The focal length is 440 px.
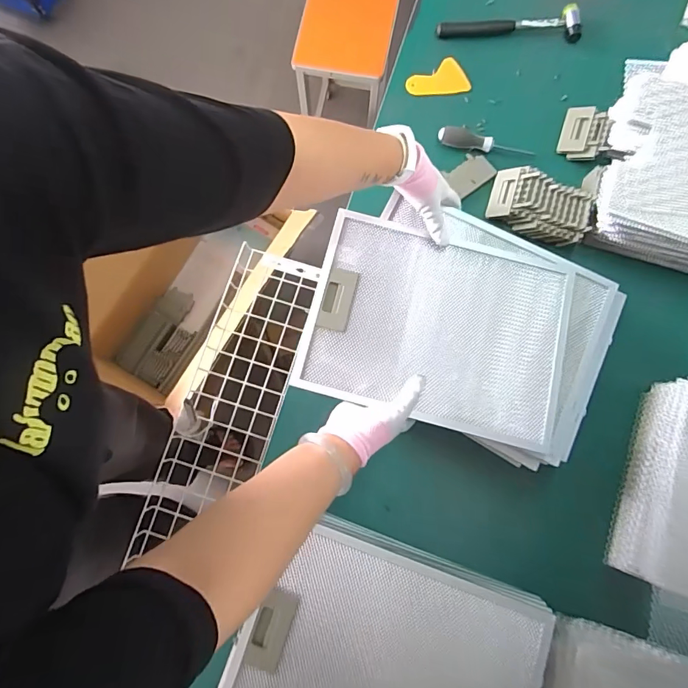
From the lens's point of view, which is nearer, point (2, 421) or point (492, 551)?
point (2, 421)

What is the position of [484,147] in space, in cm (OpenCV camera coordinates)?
(22.7, -32.0, 70.6)

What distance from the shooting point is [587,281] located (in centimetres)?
60.9

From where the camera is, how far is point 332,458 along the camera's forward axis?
18.53 inches

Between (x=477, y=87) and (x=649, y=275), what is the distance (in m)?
0.419

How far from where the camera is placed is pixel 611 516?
24.35 inches

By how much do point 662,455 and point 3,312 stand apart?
2.295ft

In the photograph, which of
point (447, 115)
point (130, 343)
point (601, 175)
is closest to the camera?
point (601, 175)

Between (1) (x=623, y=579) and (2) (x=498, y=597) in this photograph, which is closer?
(2) (x=498, y=597)

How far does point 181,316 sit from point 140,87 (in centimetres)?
97.6

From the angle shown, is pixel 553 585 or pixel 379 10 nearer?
pixel 553 585

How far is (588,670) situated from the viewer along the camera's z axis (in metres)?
0.497

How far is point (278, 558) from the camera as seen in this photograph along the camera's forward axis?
14.85 inches

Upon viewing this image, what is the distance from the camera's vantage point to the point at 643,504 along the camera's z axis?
22.58 inches

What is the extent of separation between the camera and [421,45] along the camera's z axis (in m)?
0.752

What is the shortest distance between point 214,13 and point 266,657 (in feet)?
8.094

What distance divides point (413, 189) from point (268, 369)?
1.482ft

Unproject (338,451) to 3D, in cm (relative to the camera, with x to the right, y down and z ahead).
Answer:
(-0.7, 11.6, 48.0)

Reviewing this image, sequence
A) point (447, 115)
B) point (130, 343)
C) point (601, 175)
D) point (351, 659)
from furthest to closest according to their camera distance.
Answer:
point (130, 343)
point (447, 115)
point (601, 175)
point (351, 659)

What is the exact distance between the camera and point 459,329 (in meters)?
0.611

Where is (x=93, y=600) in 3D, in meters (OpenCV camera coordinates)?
(-0.163, 0.167, 0.285)

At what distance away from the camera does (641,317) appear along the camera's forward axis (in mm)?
693

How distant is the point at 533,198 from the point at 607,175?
0.108m
